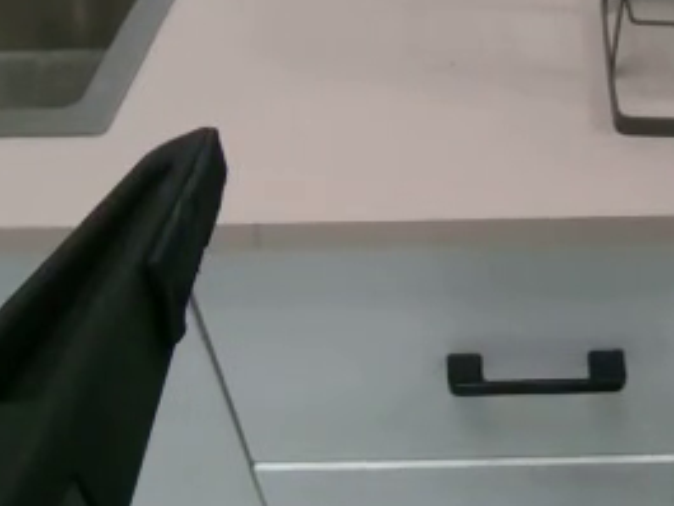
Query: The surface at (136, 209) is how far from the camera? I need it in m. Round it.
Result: Looks like 0.11 m.
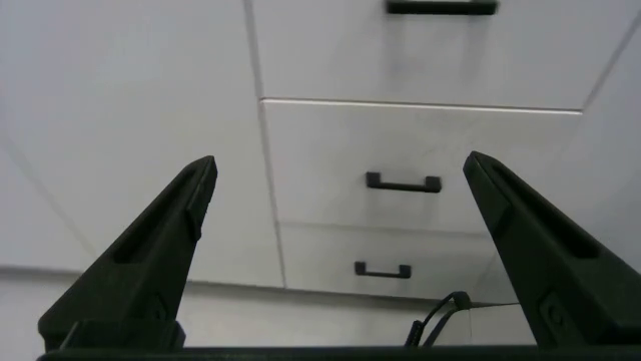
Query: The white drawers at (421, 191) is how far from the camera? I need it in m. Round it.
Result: Looks like 0.42 m.
